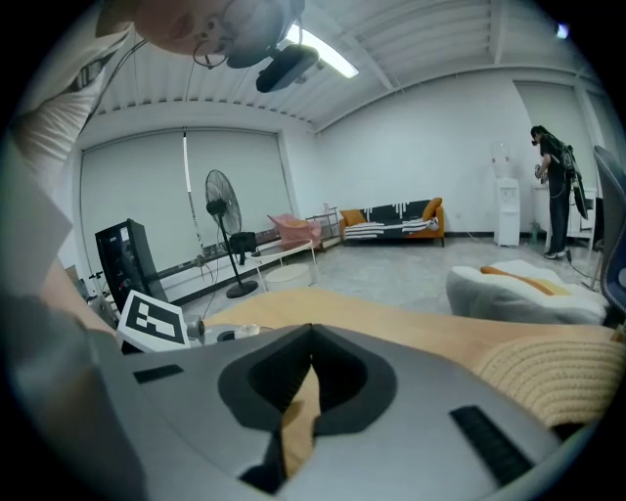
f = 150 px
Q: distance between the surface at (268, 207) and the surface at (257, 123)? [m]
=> approx. 1.602 m
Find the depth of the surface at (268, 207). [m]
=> approx. 2.608 m
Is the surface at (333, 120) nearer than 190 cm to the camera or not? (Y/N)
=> N
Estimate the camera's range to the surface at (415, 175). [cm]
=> approx. 211.5 cm
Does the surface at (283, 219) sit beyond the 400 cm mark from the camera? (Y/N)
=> N
